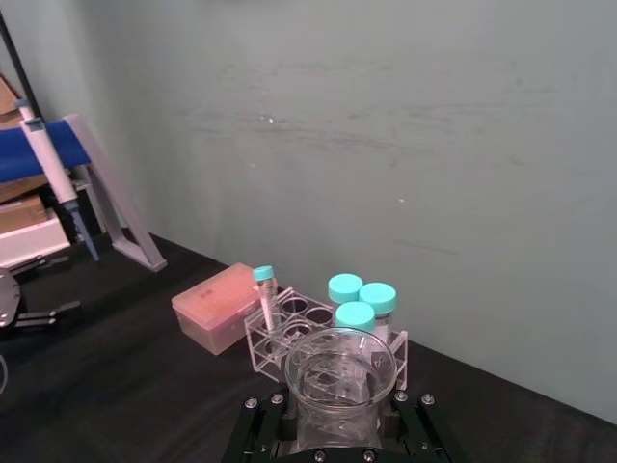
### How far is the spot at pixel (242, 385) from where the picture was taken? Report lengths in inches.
Its depth is about 16.8 in.

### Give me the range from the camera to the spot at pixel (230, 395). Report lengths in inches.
The spot at pixel (230, 395) sits about 16.4 in away.

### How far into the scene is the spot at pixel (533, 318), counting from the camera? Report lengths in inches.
Estimated at 25.2 in.

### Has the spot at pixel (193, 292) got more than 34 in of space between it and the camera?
no

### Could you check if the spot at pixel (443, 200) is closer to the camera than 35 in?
yes

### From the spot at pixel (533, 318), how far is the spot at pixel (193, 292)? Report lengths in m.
I get 0.556 m.

